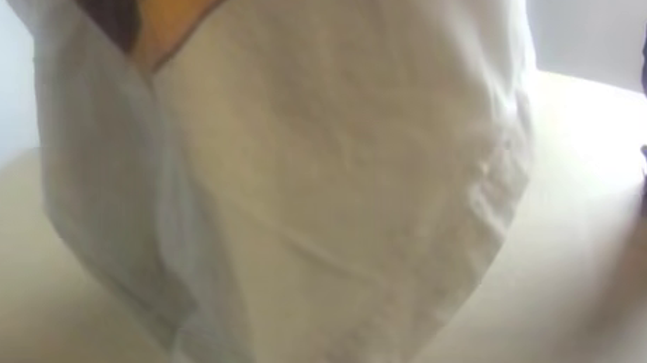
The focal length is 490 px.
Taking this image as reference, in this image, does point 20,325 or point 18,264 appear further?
point 18,264

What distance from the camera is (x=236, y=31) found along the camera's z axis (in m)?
0.14

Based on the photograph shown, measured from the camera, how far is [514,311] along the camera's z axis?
25.3 centimetres

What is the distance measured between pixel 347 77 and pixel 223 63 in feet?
0.13

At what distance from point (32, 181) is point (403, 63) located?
42.8 cm

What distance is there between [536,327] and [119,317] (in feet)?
0.81

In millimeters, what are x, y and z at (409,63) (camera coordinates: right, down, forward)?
(30, -40, 159)

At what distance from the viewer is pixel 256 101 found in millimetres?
147

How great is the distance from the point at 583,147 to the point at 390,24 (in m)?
0.34

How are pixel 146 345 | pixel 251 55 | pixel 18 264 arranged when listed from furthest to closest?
1. pixel 18 264
2. pixel 146 345
3. pixel 251 55

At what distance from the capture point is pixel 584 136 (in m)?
0.42

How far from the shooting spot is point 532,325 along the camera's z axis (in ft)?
0.80

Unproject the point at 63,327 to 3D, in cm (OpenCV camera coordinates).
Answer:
(-15.9, 8.9, 25.9)

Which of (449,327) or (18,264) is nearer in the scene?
(449,327)

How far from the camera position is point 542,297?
26.0 cm

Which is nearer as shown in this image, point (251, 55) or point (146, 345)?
point (251, 55)

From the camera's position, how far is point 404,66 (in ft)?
0.52

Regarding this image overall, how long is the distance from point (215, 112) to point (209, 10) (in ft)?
0.10

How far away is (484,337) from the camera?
0.787 feet

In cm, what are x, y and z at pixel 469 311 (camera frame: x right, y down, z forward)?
(8.4, 6.7, 25.6)

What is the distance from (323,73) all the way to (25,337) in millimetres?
248

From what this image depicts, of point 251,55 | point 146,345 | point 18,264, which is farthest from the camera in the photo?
point 18,264

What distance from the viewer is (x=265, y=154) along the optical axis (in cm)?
15.1
